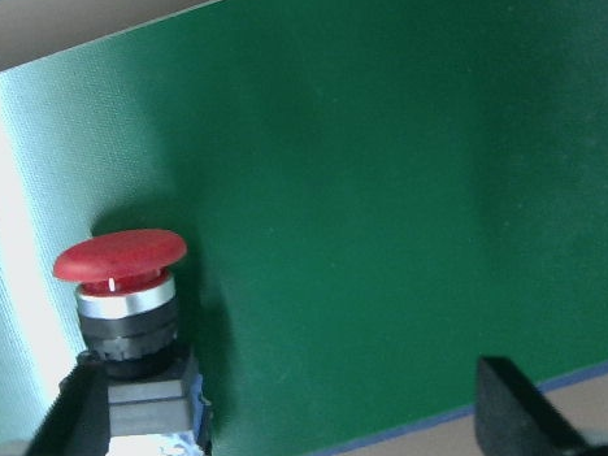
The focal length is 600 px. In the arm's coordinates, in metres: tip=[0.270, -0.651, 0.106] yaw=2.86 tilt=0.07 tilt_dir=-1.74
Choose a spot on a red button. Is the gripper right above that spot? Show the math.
Red button: at (126, 261)
Where the gripper would land: (281, 330)
Error right in the picture ≈ -0.045 m
Error up in the picture ≈ 0.027 m
Picture right, in the arm's axes = (cos(yaw), sin(yaw)) = (cos(2.86), sin(2.86)) = (-0.961, 0.278)
Picture up, in the arm's axes = (-sin(yaw), cos(yaw)) = (-0.278, -0.961)
Move = error right × picture right + error up × picture up = -0.045 × (-0.961, 0.278) + 0.027 × (-0.278, -0.961) = (0.036, -0.038) m
New position = tip + move = (0.270, -0.651) + (0.036, -0.038) = (0.306, -0.689) m
Length of the move = √(0.036² + (-0.038)²) = 0.052 m
Lined up (within 0.02 m)? 0.052 ≥ 0.02, so no
